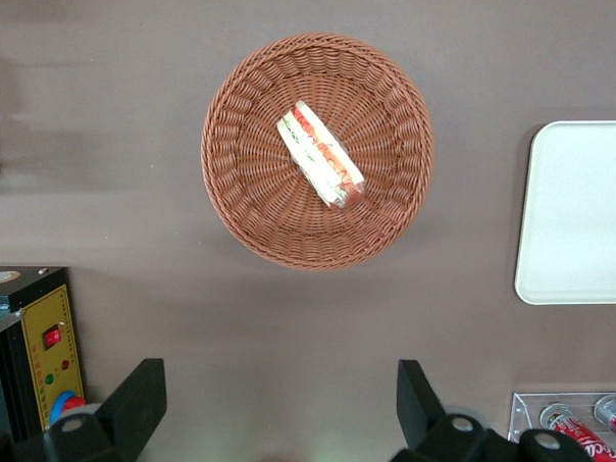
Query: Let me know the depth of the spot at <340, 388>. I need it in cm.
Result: 63.2 centimetres
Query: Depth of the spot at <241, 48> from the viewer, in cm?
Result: 52.1 centimetres
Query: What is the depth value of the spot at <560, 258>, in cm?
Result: 57.4 centimetres
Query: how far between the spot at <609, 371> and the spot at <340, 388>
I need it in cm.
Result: 43.0 centimetres
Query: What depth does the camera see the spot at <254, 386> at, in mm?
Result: 634 millimetres
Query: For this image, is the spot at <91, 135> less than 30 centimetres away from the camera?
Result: No
